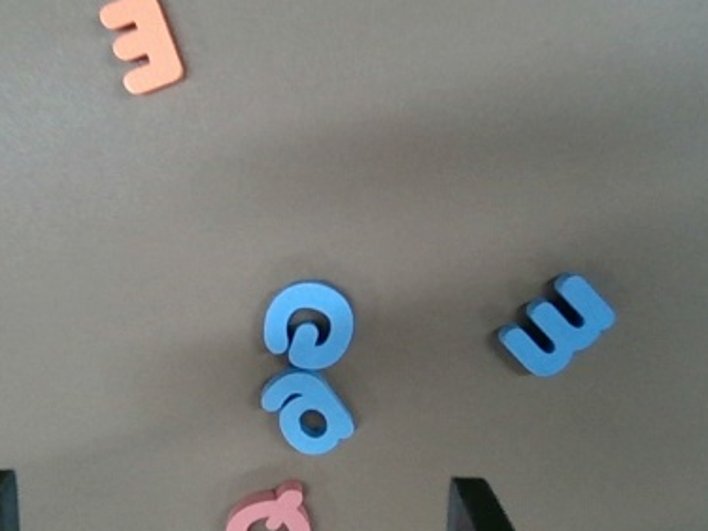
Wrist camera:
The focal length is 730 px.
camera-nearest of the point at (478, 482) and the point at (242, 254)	the point at (478, 482)
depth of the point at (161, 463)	27.7cm
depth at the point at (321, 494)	28.5cm
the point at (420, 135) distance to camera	26.3cm
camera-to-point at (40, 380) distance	26.6cm
